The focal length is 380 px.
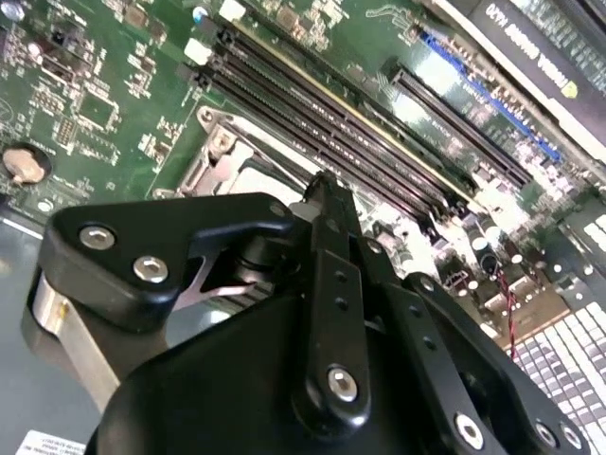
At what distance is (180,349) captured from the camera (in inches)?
2.61

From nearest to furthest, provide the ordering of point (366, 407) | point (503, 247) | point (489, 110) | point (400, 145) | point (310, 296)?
1. point (366, 407)
2. point (310, 296)
3. point (400, 145)
4. point (489, 110)
5. point (503, 247)

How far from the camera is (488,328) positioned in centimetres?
22.3

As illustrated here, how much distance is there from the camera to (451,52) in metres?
0.147

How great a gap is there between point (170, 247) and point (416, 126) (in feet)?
0.458

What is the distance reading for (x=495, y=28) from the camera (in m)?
0.094

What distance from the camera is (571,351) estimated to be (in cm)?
19.1

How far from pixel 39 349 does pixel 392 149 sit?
159 millimetres

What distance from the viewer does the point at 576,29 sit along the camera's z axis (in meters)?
0.154

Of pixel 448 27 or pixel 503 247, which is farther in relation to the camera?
pixel 503 247

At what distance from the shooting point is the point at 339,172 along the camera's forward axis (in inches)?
7.70

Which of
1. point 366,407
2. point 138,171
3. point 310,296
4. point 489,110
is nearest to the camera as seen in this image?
point 366,407

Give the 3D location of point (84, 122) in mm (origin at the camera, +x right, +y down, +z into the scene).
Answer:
(-108, -51, 186)

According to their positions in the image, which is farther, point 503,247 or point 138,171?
point 503,247

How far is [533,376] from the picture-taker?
20.0cm

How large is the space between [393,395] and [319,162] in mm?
135

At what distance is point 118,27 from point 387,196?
149 mm

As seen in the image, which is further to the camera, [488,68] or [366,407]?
[488,68]

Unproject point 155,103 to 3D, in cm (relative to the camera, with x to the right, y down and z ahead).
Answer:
(-7.0, -5.8, 17.9)

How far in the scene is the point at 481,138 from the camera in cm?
17.4

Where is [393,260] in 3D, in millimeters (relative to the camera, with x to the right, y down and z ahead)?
(57, 22, 232)

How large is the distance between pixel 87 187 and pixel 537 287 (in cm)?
26.5
